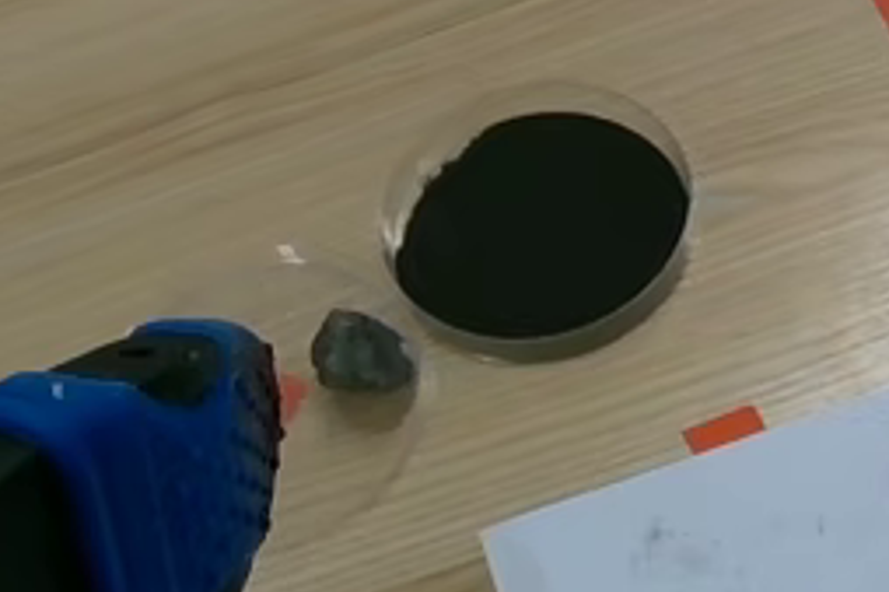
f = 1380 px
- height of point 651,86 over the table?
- 0.0 centimetres
